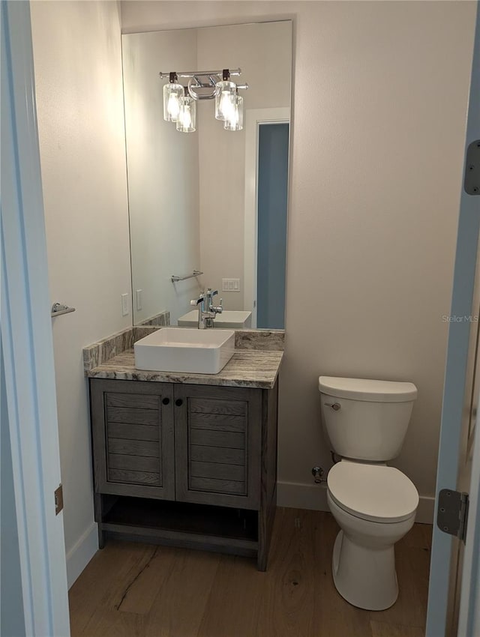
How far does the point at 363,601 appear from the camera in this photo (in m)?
1.81

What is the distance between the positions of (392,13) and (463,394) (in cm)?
196

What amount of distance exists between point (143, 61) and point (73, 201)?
0.94 m

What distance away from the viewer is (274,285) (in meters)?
2.34

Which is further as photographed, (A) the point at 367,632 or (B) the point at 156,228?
(B) the point at 156,228

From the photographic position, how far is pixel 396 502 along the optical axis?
1.76 meters

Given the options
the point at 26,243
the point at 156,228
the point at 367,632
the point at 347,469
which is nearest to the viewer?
the point at 26,243

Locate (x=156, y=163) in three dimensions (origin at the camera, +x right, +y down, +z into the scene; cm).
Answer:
(-44, -81, 238)

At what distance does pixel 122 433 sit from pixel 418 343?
1.48 m

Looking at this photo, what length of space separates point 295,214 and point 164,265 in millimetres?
749

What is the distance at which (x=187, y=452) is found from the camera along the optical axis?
1971 mm

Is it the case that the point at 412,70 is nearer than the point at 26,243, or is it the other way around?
the point at 26,243

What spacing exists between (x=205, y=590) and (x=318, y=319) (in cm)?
132

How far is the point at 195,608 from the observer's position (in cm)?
179

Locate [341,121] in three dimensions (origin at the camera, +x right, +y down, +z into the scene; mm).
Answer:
(479, -928, 2141)

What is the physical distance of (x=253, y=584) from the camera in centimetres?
192

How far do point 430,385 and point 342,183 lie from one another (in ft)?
3.56

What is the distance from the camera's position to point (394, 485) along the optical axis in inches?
74.0

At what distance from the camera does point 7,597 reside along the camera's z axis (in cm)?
81

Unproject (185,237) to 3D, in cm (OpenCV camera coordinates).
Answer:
(-29, -44, 244)

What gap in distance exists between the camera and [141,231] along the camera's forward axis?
241cm

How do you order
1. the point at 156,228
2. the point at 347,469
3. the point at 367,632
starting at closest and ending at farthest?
1. the point at 367,632
2. the point at 347,469
3. the point at 156,228
